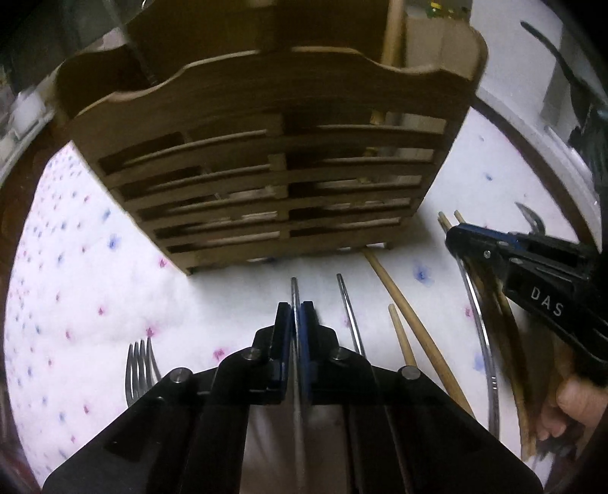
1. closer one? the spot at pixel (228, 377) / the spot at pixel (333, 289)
the spot at pixel (228, 377)
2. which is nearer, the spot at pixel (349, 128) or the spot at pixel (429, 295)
the spot at pixel (349, 128)
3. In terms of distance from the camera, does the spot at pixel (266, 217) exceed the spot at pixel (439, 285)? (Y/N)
N
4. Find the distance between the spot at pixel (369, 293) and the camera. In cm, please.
13.2 centimeters
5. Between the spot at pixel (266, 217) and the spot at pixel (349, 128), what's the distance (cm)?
5.5 centimeters
